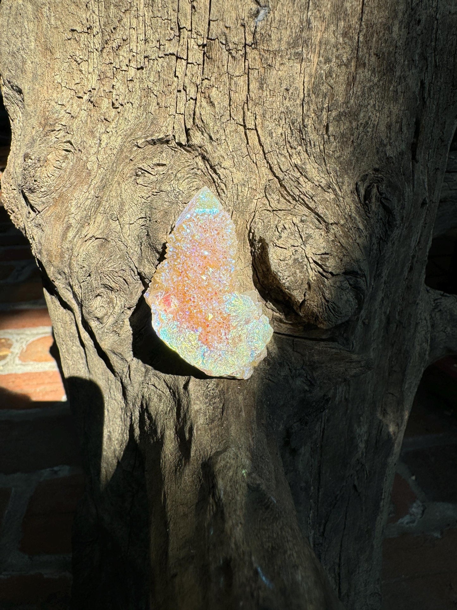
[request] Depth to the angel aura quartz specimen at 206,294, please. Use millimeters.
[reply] about 210 mm
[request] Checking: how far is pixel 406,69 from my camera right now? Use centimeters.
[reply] about 22.1 cm
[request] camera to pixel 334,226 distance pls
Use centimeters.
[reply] about 21.4 cm
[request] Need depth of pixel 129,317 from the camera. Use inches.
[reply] about 9.0 in
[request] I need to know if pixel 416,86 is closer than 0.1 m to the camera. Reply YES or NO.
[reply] NO
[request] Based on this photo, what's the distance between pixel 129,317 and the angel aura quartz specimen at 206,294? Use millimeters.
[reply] about 30 mm
